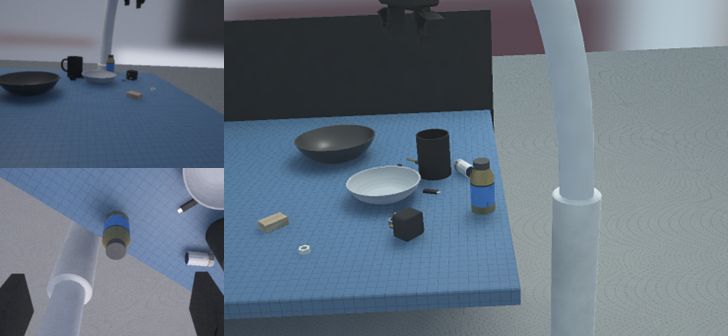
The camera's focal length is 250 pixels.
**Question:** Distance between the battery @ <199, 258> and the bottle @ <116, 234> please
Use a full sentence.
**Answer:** A string stretched from the battery @ <199, 258> to the bottle @ <116, 234> would measure 18.1 cm.

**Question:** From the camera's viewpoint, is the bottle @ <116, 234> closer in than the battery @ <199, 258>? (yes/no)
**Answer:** Yes

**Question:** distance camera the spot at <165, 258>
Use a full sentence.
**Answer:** In this image, the depth of the spot at <165, 258> is roughly 48.8 cm.

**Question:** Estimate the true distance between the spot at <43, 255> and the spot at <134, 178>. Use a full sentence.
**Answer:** Going straight from the spot at <43, 255> to the spot at <134, 178> covers 93.8 cm.

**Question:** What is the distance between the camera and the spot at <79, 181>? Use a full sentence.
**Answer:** The spot at <79, 181> sits 40.9 cm from the camera.

